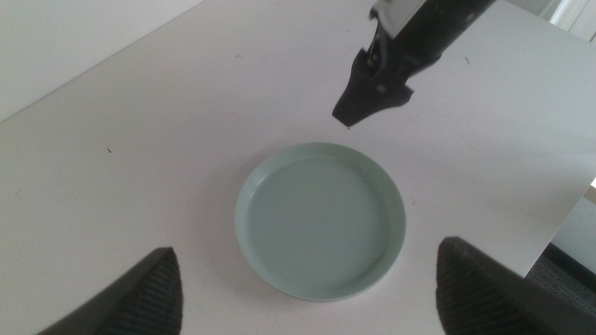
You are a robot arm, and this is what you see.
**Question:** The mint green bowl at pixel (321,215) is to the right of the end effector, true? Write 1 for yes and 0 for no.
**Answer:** 1

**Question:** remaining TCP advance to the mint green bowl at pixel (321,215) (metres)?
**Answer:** 0.339 metres

